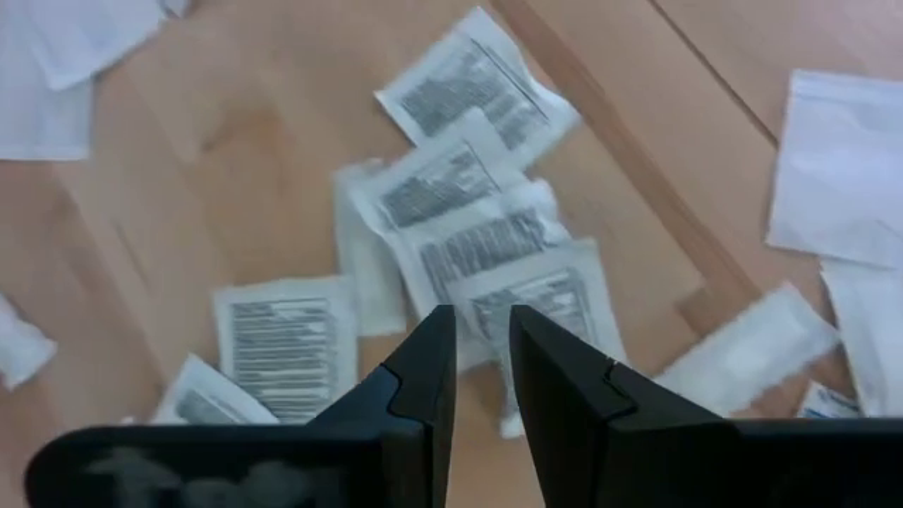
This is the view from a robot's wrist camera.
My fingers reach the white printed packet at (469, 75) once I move 0 centimetres left, 6 centimetres up and 8 centimetres forward.
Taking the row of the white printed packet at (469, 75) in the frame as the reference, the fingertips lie below it.
